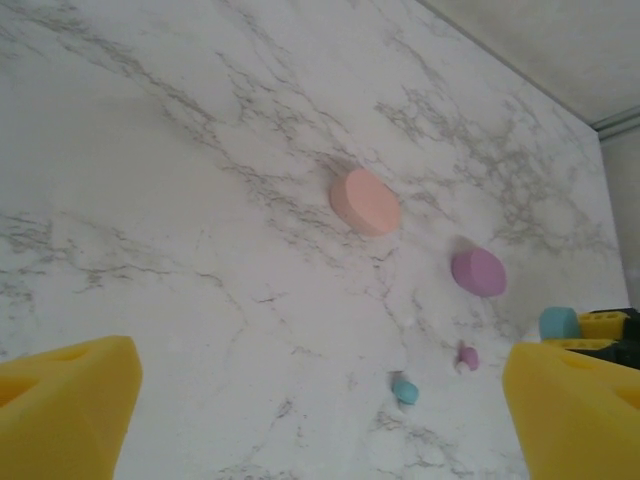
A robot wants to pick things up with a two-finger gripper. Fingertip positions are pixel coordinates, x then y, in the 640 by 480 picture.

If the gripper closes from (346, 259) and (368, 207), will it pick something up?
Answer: No

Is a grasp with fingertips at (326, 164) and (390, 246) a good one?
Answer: Yes

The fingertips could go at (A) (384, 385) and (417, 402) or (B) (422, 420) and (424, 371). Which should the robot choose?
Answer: A

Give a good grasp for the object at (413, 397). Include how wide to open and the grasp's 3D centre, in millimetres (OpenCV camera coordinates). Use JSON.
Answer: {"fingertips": [[400, 418], [403, 367]], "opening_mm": 38, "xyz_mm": [67, 122, 309]}

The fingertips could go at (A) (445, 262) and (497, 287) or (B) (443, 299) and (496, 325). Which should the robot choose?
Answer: A

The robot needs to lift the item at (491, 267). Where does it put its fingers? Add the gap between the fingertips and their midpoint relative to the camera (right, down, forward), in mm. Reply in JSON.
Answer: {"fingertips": [[470, 304], [475, 246]], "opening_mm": 63, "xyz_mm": [156, 35, 391]}

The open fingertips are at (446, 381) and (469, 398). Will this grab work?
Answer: No

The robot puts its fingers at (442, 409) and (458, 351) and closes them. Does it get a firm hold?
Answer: No

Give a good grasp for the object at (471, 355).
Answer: [[456, 398], [470, 328]]

